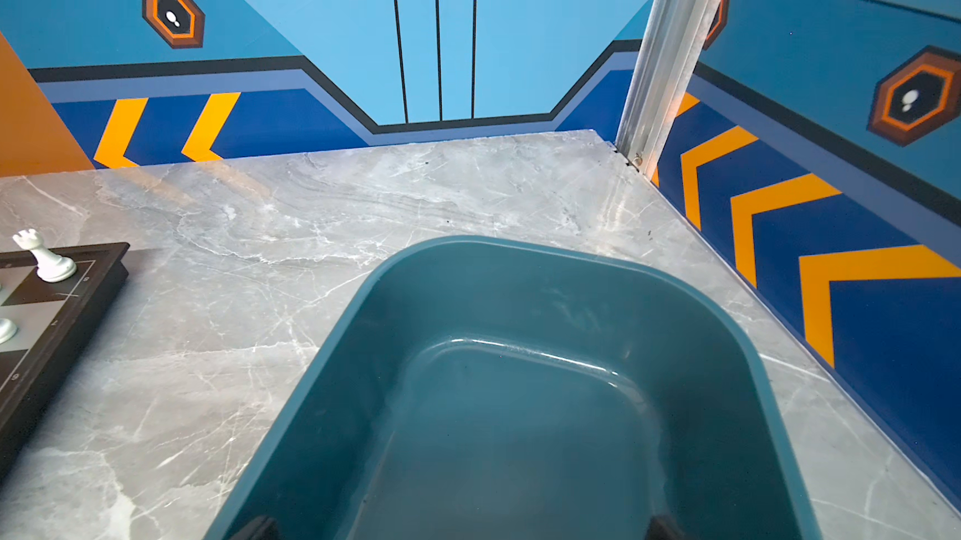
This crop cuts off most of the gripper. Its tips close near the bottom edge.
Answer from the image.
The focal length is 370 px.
1. tool tip to the board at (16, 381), distance please
Around 24.3 cm.
2. Project the fingertip-to-teal tray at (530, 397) vector onto the approach axis: how long is it?
Around 10.4 cm.
3. Can you see if the teal tray is left of the fingertips?
No.
